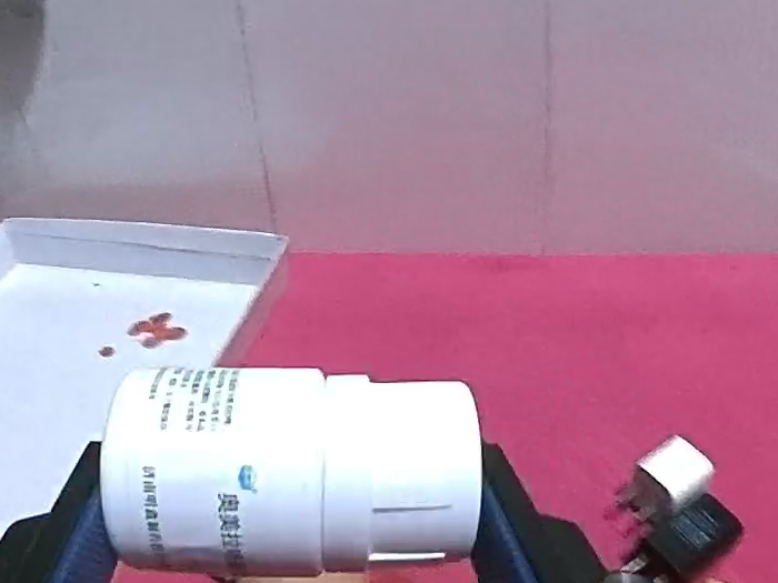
distance camera the white pill bottle
Report lengths in cm. Tell me briefly.
It's 9.7 cm away.
I'm about to grab the white pill bottle. How wide is it? Report lengths in cm. Tell me briefly.
Something like 3.3 cm.
